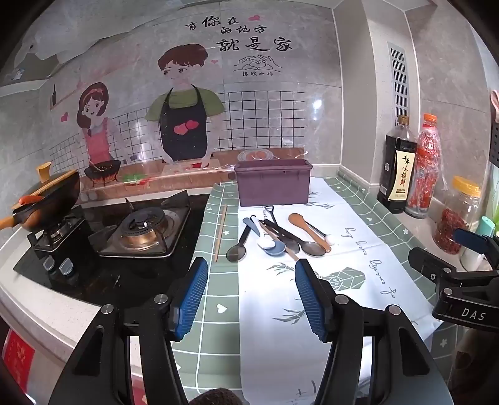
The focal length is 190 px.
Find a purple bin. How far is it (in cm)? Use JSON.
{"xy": [276, 182], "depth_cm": 47.1}
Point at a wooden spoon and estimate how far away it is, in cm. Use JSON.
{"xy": [295, 218], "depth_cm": 43.4}
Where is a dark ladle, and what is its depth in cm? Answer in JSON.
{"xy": [311, 248], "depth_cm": 34.1}
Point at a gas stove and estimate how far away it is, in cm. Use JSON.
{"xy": [122, 255], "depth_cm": 33.0}
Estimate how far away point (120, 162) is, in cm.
59.4
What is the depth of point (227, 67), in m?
0.474
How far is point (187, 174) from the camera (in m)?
0.628
